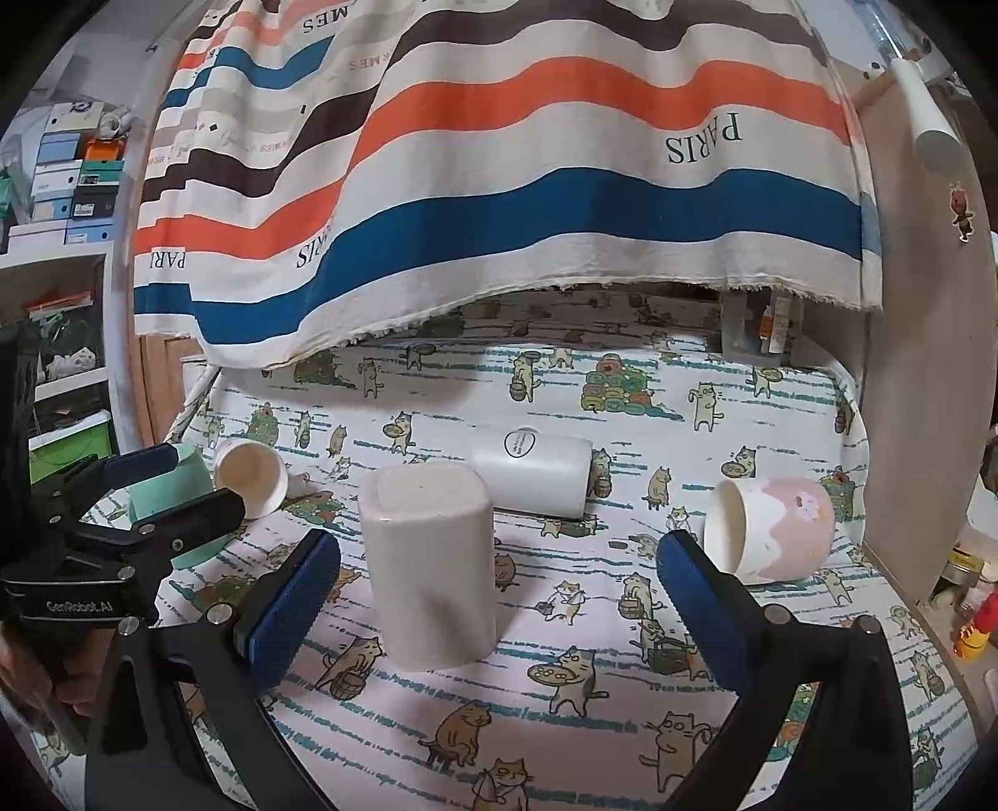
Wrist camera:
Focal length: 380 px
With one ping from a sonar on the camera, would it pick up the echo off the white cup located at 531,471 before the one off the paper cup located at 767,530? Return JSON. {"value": "no"}
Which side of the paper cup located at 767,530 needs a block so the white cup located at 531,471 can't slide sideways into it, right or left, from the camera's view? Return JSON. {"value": "left"}
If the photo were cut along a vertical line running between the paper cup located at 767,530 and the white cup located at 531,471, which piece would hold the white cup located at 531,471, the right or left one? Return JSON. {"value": "left"}
